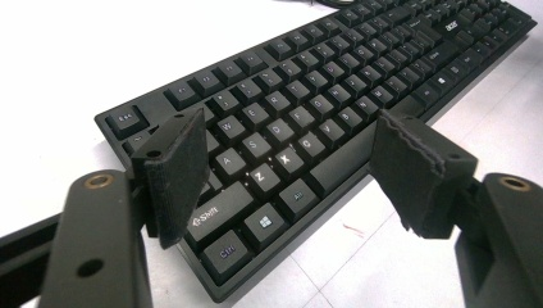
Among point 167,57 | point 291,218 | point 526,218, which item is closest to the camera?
point 526,218

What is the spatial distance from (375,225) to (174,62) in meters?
0.19

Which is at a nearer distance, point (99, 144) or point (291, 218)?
point (291, 218)

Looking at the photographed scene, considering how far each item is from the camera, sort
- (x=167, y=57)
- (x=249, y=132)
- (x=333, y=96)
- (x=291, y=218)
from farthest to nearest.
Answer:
(x=167, y=57), (x=333, y=96), (x=249, y=132), (x=291, y=218)

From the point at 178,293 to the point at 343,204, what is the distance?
0.10 m

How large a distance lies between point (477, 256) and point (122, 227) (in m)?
0.08

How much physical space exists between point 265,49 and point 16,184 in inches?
7.08

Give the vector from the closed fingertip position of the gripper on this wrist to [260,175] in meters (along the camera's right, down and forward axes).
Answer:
(-0.011, 0.016, 0.048)

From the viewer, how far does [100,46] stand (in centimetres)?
21.6

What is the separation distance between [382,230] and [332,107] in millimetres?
85

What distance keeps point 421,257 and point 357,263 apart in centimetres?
4.1

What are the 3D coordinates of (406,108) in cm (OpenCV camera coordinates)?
(9.9, -3.3, 20.3)

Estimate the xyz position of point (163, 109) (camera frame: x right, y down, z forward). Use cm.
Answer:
(-6.7, -2.7, 17.1)

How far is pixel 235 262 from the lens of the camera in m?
0.13

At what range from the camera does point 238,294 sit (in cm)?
13.9

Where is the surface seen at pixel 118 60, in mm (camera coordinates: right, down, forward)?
(-117, -71, 211)

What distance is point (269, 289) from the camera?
142mm

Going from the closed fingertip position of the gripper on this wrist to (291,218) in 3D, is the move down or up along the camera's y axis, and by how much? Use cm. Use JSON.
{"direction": "down", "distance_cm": 3.9}

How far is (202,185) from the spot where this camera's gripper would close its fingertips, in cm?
3.6

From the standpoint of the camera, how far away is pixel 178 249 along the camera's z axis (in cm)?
14.6

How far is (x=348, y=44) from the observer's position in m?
0.23

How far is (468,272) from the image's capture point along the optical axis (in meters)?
0.07

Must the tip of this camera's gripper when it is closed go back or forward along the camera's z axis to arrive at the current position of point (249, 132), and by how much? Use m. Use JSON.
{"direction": "forward", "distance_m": 0.065}

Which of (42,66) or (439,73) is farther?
(439,73)

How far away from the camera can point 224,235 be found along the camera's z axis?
0.14 m

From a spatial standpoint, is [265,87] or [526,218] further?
[265,87]

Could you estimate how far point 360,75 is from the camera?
0.21m
